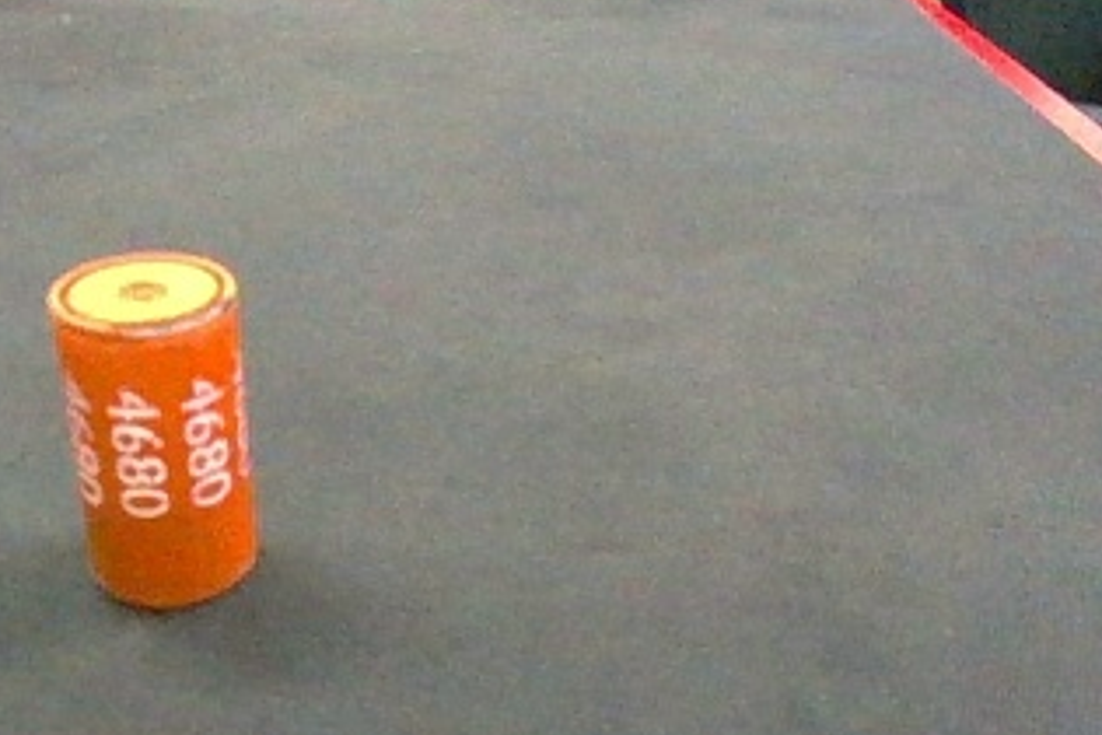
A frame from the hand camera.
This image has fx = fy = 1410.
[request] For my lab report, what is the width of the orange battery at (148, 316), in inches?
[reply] 1.7 in wide.
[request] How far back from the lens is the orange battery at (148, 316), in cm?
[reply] The orange battery at (148, 316) sits about 33.1 cm away.
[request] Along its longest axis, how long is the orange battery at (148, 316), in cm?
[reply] About 9.1 cm.
